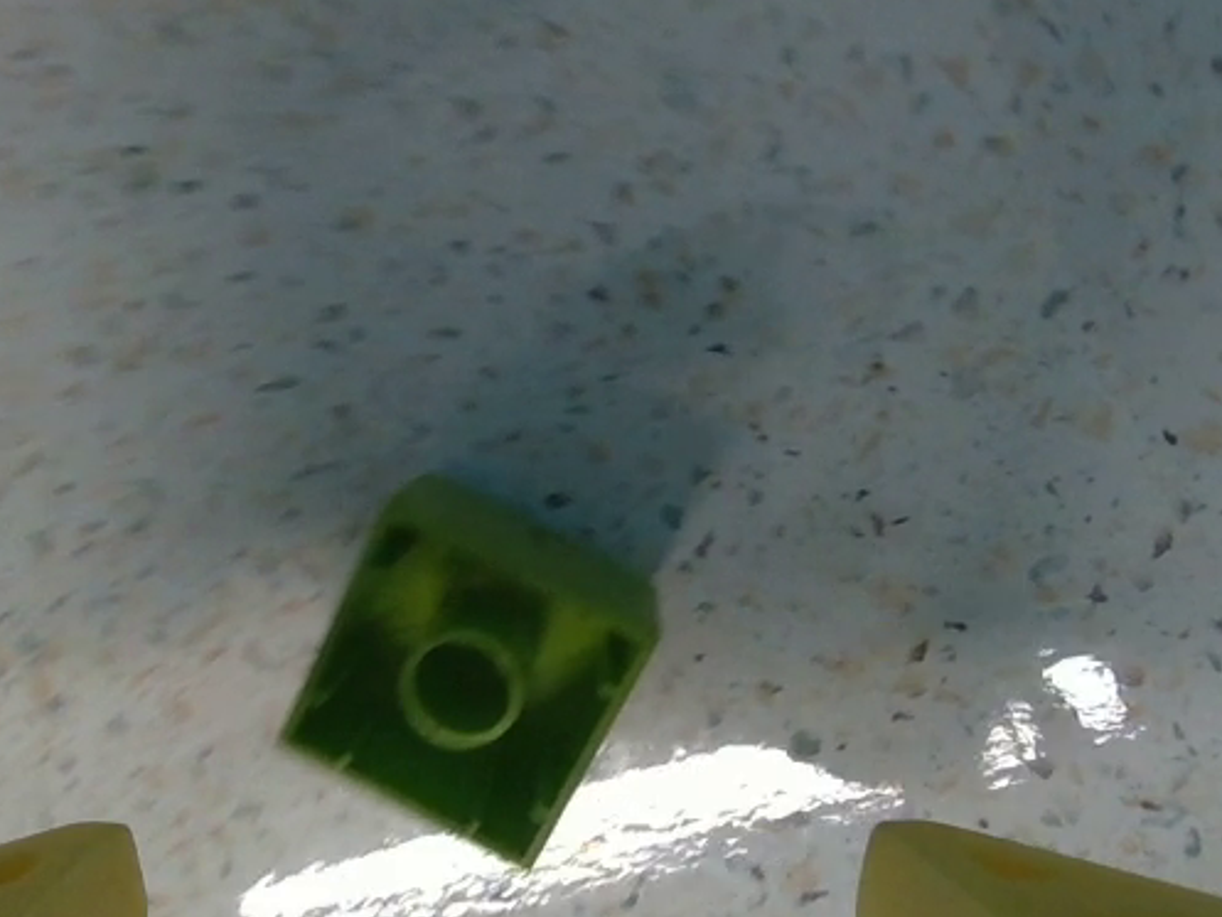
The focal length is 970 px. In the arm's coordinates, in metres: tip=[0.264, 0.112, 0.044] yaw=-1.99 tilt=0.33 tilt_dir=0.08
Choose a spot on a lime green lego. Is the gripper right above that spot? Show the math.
Lime green lego: at (485, 652)
Going straight down, the gripper lands at: (517, 811)
Offset right in the picture ≈ -0.003 m
Offset up in the picture ≈ 0.017 m
Picture right, in the arm's axes = (cos(yaw), sin(yaw)) = (cos(-1.99), sin(-1.99)) = (-0.407, -0.913)
Picture up, in the arm's axes = (-sin(yaw), cos(yaw)) = (0.913, -0.407)
Move = offset right × picture right + offset up × picture up = -0.003 × (-0.407, -0.913) + 0.017 × (0.913, -0.407) = (0.017, -0.004) m
Goal = tip + move = (0.264, 0.112) + (0.017, -0.004) = (0.281, 0.108) m
Distance to move = √(0.017² + (-0.004)²) = 0.017 m
Lined up (within 0.02 m)? 0.017 < 0.02, so yes
